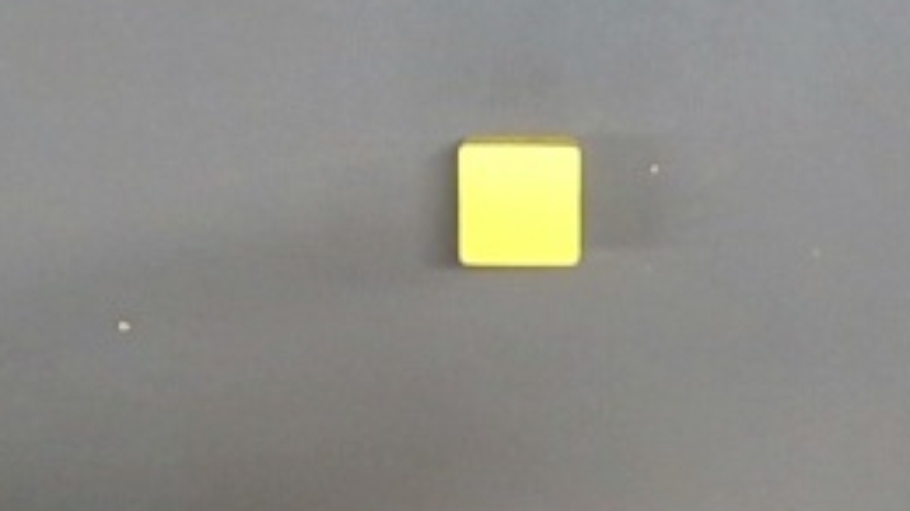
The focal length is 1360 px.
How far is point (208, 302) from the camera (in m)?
0.61
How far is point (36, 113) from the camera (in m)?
0.59
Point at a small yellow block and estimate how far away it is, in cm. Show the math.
Position in the image: (516, 180)
Opposite edges: (519, 138), (519, 264)
Size in the image = 264 − 138 = 126 px
True size ≈ 5.1 cm
Distance = focal length × true size / size in the image = 1360 × 5.1 / 126 = 55.0 cm
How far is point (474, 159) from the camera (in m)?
0.55
